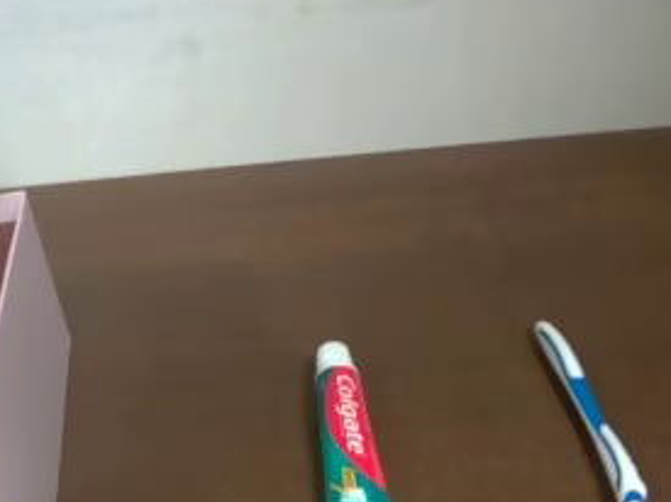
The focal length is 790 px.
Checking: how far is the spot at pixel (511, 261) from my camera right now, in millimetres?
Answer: Roughly 474 millimeters from the viewpoint.
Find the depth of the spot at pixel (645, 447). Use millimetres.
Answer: Close to 336 millimeters.
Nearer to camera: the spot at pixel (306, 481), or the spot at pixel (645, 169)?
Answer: Pretty sure it's the spot at pixel (306, 481).
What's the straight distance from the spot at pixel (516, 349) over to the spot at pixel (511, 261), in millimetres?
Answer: Roughly 87 millimeters.
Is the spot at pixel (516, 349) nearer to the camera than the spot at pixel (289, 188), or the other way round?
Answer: The spot at pixel (516, 349), I think.
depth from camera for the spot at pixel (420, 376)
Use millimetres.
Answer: Roughly 386 millimeters from the viewpoint.
